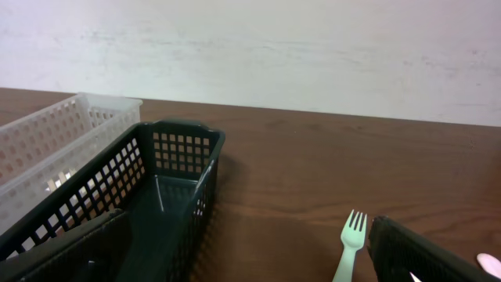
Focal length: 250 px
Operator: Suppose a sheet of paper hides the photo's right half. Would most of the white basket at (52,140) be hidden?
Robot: No
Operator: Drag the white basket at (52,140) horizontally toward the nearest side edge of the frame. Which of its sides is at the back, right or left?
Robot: Right
